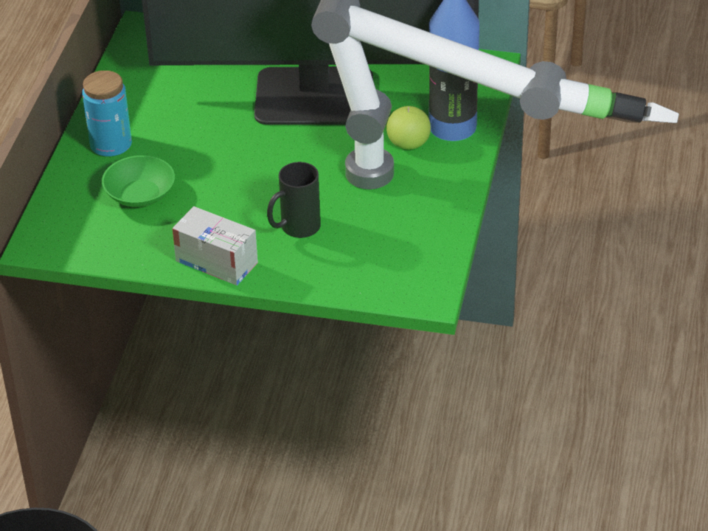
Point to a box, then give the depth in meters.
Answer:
(214, 245), 3.298 meters

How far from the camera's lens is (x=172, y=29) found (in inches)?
141.90

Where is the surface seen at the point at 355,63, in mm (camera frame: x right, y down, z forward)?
(3, -344, 3353)

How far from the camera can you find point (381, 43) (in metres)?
3.290

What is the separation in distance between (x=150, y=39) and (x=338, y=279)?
62.6 cm

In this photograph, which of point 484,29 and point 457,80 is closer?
point 457,80

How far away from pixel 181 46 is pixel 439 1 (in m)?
0.485

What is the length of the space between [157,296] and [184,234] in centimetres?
108.6

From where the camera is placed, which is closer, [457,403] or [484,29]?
[484,29]

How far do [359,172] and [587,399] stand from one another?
91.7 centimetres

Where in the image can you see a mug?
[297, 200]

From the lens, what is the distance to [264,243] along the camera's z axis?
341.2cm

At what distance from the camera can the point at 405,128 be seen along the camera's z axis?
354.0cm

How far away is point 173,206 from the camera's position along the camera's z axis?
3487 millimetres

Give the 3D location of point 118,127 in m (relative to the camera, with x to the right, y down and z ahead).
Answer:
(-0.425, -0.248, 3.550)

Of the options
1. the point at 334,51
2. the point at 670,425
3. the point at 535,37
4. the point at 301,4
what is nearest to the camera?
the point at 334,51

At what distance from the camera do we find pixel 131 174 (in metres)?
3.537

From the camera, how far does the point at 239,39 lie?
142.41 inches

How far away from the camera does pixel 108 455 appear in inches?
159.23
